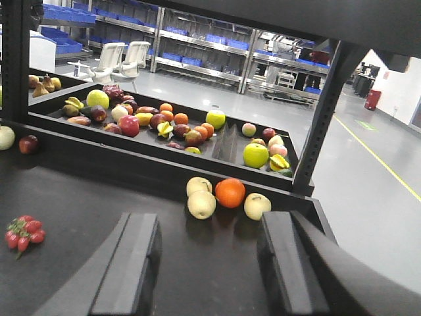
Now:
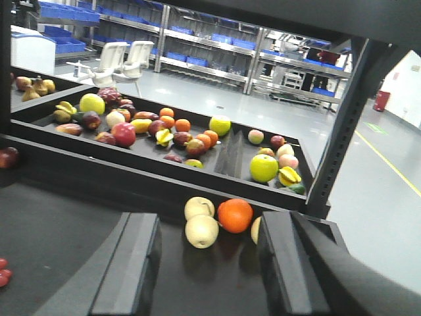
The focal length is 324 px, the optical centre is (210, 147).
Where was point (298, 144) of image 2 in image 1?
[288, 135]
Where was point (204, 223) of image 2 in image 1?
[203, 197]
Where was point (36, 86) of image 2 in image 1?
[45, 83]
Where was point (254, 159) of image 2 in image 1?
[247, 147]
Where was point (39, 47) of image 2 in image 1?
[40, 47]
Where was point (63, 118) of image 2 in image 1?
[72, 112]
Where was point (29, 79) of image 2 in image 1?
[37, 78]
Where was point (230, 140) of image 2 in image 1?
[225, 132]
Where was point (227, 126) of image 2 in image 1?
[222, 120]
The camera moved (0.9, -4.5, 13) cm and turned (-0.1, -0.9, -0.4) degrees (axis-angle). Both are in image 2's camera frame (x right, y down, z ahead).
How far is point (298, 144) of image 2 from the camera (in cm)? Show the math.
In image 1: (288, 135)
Lens distortion: small
Without the rotation = (288, 135) rotated by (0.1, 0.9, 0.4) degrees = (293, 135)
Parallax in y = 135 - 144 = -9 px, too small to triangulate
Depth by eye: about 162.0 cm
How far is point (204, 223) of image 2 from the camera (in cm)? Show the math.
In image 1: (203, 197)
Lens distortion: small
Without the rotation = (203, 197) rotated by (0.1, 0.9, 0.4) degrees = (208, 196)
Parallax in y = 196 - 223 = -27 px
Pixels from centre = 196 - 147 = 49 px
Depth = (focal length * move down - pixels from centre * move ahead) / parallax = (324 * (-4.5) - 49 * 13) / (-27) = (-1458 - 637) / (-27) = -2095 / (-27) = 77.6 cm
